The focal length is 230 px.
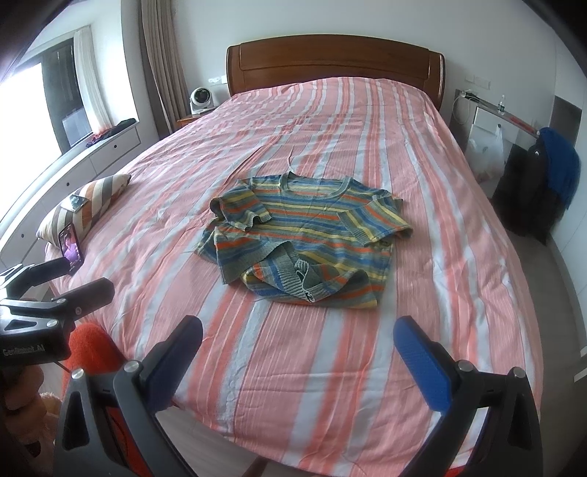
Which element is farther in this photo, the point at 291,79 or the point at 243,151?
the point at 291,79

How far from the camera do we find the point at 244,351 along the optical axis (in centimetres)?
29.0

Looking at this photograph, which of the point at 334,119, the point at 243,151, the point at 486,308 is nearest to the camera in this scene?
the point at 486,308

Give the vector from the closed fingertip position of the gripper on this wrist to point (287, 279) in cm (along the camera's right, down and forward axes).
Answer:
(-1.6, 0.2, 18.9)

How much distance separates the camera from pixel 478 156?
108.7 cm

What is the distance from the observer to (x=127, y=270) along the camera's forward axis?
390mm

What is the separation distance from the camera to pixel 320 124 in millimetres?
946

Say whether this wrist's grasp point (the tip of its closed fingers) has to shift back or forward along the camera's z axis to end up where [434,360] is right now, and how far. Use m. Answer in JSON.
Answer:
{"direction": "back", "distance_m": 0.061}

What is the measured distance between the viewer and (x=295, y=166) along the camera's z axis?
2.083 ft

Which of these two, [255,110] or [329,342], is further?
[255,110]

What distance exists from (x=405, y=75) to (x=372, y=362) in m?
1.892

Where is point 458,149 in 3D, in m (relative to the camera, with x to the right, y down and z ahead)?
(0.880, -0.562, 0.910)

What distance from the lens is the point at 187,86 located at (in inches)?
68.43

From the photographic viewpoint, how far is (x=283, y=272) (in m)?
0.326

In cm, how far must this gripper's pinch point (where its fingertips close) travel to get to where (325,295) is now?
17.6

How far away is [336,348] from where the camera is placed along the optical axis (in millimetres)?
285

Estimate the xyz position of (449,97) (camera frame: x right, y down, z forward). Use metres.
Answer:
(1.289, -1.313, 1.238)

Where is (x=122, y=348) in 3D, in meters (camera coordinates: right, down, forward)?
(-0.329, 0.181, 0.301)

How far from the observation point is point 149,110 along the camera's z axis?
161.5 cm

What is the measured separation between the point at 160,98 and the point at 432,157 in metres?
2.407

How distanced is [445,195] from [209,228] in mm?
593

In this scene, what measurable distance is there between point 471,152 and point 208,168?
5.367 ft

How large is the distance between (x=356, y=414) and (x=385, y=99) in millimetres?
1576

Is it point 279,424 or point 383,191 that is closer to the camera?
point 279,424

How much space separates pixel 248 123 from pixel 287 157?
51.0 centimetres

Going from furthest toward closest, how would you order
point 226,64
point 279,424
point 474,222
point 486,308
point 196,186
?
1. point 226,64
2. point 196,186
3. point 474,222
4. point 486,308
5. point 279,424

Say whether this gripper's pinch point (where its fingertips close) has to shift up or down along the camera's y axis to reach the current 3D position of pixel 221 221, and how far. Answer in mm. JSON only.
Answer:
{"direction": "up", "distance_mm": 104}
